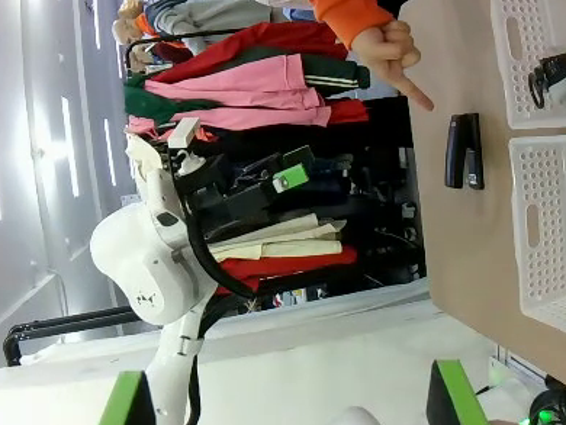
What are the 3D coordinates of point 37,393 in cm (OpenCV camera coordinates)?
(-94.1, 68.6, 177.8)

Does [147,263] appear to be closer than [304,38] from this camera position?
Yes

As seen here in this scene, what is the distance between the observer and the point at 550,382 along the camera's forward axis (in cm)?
81.8

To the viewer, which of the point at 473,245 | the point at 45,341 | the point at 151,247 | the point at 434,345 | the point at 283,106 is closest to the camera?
the point at 151,247

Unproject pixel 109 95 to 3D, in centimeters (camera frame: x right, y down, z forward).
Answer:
(-193.3, -131.8, 557.0)

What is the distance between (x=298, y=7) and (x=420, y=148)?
55.56 inches

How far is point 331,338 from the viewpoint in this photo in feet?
6.53

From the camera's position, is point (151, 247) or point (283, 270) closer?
point (151, 247)

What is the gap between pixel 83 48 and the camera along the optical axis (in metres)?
5.40

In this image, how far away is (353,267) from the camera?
7.529 feet

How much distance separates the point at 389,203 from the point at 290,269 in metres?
1.44

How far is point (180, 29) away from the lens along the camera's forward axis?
2.56 metres

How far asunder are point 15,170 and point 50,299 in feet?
3.38

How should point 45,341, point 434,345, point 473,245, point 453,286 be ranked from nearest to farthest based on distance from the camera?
point 473,245
point 453,286
point 434,345
point 45,341

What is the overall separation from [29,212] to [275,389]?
2.57 m

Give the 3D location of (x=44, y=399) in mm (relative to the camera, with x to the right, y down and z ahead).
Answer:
(-915, 709, 1783)

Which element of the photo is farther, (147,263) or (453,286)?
(453,286)

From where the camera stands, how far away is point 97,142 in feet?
18.09

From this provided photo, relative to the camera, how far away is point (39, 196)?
3914mm

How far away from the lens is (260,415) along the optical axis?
196.7 centimetres

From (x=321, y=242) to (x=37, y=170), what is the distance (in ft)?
9.36

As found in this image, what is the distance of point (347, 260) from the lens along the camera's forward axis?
6.835ft

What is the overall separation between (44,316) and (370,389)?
8.487ft
